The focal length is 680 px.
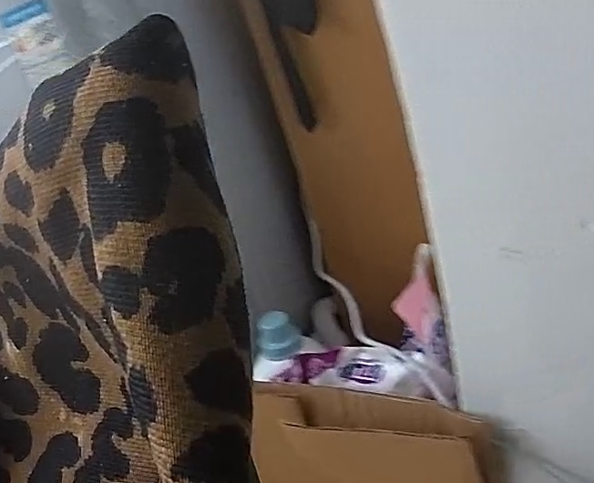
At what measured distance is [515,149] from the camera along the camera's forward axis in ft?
1.73

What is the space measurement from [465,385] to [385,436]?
98mm

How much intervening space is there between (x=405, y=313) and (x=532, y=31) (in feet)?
1.40

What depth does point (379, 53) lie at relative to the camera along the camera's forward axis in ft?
2.69

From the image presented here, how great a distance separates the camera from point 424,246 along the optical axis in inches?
37.02

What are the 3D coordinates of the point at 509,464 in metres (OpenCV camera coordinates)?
(0.244, 0.243, 0.704)

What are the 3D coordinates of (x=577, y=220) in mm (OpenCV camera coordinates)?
(238, -22, 539)

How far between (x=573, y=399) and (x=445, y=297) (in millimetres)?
178

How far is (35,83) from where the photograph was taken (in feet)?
2.37

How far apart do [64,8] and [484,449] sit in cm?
65.3

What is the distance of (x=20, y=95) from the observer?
2.424 ft

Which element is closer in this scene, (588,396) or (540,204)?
(540,204)

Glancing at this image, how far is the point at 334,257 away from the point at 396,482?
1.263ft

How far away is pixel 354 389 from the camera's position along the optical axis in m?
0.76

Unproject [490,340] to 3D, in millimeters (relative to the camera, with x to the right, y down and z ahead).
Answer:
(189, 92, 631)

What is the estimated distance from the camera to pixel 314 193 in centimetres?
97.6

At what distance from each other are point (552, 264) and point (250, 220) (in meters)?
0.48

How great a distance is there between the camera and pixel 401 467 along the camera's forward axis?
2.334 feet

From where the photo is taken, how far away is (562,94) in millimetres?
491
